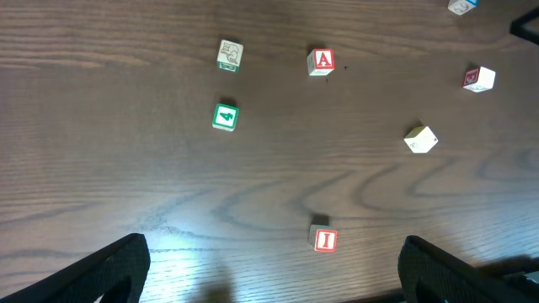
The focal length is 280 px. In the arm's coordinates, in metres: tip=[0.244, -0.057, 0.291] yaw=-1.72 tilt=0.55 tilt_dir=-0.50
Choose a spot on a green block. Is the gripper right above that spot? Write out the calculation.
Green block: at (225, 116)
Spot straight below the gripper: (227, 186)
Error right in the image ≈ -0.006 m
Error up in the image ≈ 0.095 m
Image right, in the arm's axes = (cos(yaw), sin(yaw)) = (cos(-1.72), sin(-1.72)) = (-0.149, -0.989)
Image up, in the arm's axes = (-sin(yaw), cos(yaw)) = (0.989, -0.149)
Move = error right · image right + error up · image up = -0.006 · (-0.149, -0.989) + 0.095 · (0.989, -0.149) = (0.095, -0.008) m
Goal = tip + move = (0.244, -0.057) + (0.095, -0.008) = (0.339, -0.065) m
Length of the move = √(0.095² + (-0.008)²) = 0.095 m
Lined up (within 0.02 m)? 0.095 ≥ 0.02, so no
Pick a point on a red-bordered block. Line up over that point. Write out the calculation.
Red-bordered block: at (326, 235)
Spot straight below the gripper: (227, 186)
Error right in the image ≈ 0.136 m
Error up in the image ≈ -0.066 m
Image right, in the arm's axes = (cos(yaw), sin(yaw)) = (cos(-1.72), sin(-1.72)) = (-0.149, -0.989)
Image up, in the arm's axes = (-sin(yaw), cos(yaw)) = (0.989, -0.149)
Move = error right · image right + error up · image up = 0.136 · (-0.149, -0.989) + (-0.066) · (0.989, -0.149) = (-0.086, -0.125) m
Goal = tip + move = (0.244, -0.057) + (-0.086, -0.125) = (0.158, -0.182) m
Length of the move = √((-0.086)² + (-0.125)²) = 0.152 m
Already lined up (within 0.02 m)? 0.152 ≥ 0.02, so no
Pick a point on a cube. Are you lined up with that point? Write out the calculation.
Cube: at (422, 140)
Spot straight below the gripper: (227, 186)
Error right in the image ≈ 0.293 m
Error up in the image ≈ 0.072 m
Image right, in the arm's axes = (cos(yaw), sin(yaw)) = (cos(-1.72), sin(-1.72)) = (-0.149, -0.989)
Image up, in the arm's axes = (-sin(yaw), cos(yaw)) = (0.989, -0.149)
Move = error right · image right + error up · image up = 0.293 · (-0.149, -0.989) + 0.072 · (0.989, -0.149) = (0.028, -0.301) m
Goal = tip + move = (0.244, -0.057) + (0.028, -0.301) = (0.272, -0.358) m
Length of the move = √(0.028² + (-0.301)²) = 0.302 m
Lined up (within 0.02 m)? 0.302 ≥ 0.02, so no
